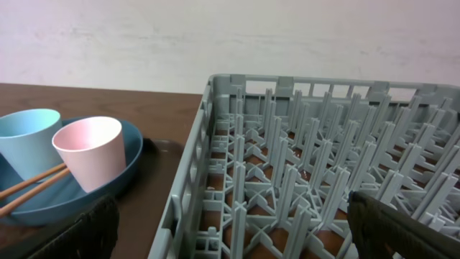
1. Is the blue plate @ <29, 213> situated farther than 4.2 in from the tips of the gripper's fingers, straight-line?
Yes
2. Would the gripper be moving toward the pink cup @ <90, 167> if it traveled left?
Yes
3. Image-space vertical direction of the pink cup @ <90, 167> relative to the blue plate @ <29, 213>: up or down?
Up
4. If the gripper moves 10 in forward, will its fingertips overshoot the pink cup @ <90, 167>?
Yes
